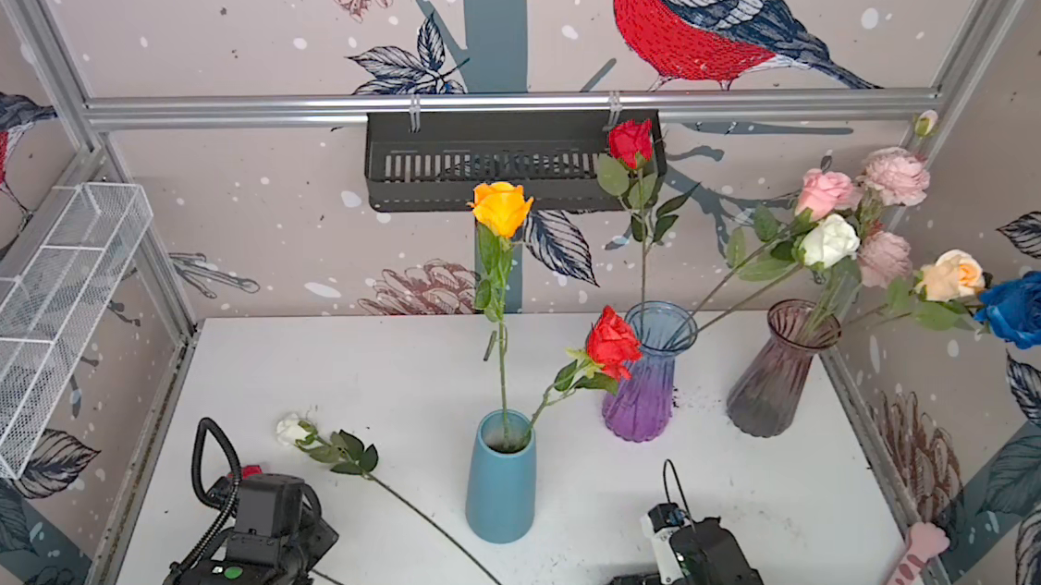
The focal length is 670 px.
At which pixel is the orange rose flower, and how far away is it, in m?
(497, 208), 0.733 m
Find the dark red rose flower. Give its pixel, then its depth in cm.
(627, 170), 86.9 cm
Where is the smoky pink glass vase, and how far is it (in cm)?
(765, 393), 101.4 cm
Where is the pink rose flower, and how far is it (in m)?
(822, 194), 0.775 m
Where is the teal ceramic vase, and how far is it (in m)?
(500, 509), 0.944 m
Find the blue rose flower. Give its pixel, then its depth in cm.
(1026, 310), 64.2 cm
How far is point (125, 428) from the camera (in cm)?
115.7
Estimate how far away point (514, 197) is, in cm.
73.6
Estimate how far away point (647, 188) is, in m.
0.89
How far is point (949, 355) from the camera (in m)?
0.95
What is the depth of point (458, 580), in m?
0.92
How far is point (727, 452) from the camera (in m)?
1.10
